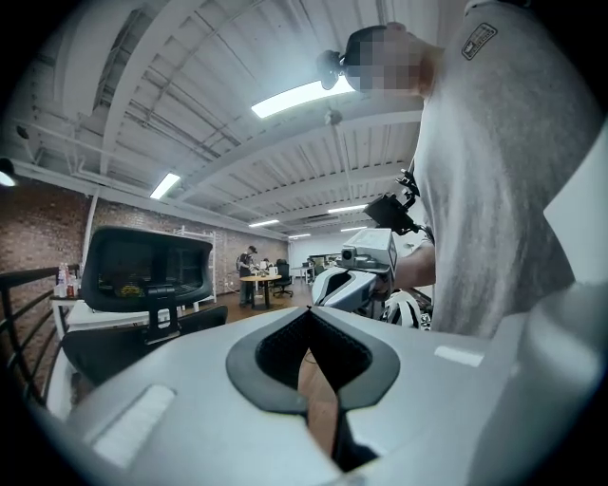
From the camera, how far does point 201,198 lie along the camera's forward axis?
11.649 ft

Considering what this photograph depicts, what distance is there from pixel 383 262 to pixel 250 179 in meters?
3.498

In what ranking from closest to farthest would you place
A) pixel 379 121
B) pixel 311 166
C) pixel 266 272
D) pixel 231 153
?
pixel 379 121
pixel 231 153
pixel 311 166
pixel 266 272

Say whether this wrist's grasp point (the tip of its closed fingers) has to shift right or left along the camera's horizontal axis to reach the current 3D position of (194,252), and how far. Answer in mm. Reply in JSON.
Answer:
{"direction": "left", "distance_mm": 305}

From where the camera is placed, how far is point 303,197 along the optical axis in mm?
4272

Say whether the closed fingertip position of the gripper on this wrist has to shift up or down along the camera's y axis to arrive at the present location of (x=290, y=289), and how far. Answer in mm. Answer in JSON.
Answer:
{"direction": "down", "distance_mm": 1685}

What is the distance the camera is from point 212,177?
229.6 centimetres

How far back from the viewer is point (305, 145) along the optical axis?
7.158 feet

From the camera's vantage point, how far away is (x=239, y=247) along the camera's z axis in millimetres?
5391

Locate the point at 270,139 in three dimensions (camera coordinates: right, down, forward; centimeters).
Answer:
(-49.9, -145.7, 177.2)

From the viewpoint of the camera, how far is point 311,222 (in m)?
5.029

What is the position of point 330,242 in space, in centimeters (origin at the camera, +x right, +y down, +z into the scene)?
(89.1, 7.4, 504.6)

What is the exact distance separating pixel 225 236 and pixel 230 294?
2.063 metres

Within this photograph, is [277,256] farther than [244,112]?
Yes

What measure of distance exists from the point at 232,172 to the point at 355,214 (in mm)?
3851

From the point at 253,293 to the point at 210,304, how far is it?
4.676 ft

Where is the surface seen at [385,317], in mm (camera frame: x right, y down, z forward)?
(526, 508, 803)

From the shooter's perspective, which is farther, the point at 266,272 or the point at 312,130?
the point at 266,272

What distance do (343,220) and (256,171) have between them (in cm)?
316.1

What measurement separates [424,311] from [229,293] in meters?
5.360

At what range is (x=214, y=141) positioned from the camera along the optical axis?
1.808 metres

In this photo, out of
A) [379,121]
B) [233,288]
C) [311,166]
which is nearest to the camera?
[379,121]

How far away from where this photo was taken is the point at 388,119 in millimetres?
1278

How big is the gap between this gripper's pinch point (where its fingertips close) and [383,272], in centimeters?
14.6

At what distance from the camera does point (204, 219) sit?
154.94 inches

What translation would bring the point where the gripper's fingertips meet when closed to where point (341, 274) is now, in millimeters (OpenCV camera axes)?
(49, 0, 105)

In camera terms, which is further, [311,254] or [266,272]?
[311,254]
